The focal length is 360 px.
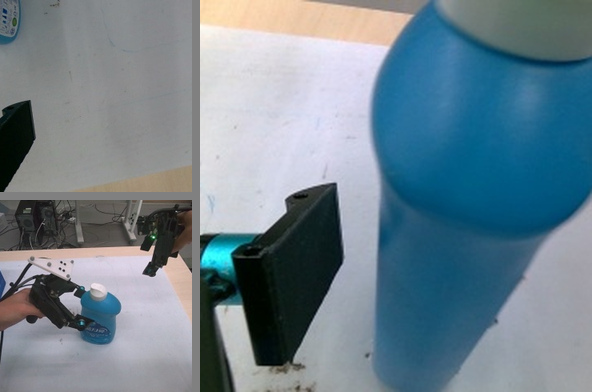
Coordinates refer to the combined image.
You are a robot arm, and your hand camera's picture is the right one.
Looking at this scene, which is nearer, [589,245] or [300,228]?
[300,228]

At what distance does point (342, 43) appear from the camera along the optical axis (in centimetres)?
37.3

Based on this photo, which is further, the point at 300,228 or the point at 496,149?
the point at 300,228

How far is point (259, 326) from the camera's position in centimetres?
7.5

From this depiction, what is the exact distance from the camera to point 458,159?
2.52 inches

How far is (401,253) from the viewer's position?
0.087 meters

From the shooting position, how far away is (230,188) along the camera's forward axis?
0.254 meters

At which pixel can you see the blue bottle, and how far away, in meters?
(481,188), 0.064 meters

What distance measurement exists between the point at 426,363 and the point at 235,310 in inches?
4.71

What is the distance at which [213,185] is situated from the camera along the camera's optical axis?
0.254 metres

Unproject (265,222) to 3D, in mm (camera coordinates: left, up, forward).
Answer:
(81, -17, 238)

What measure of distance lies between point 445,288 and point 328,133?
22.6 centimetres

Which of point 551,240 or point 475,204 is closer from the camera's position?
point 475,204

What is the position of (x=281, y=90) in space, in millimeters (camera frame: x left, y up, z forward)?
(97, 91, 320)

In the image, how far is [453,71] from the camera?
6.3cm

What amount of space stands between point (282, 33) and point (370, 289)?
0.293 metres

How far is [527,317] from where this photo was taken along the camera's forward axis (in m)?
0.205

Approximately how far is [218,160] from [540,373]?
0.251m
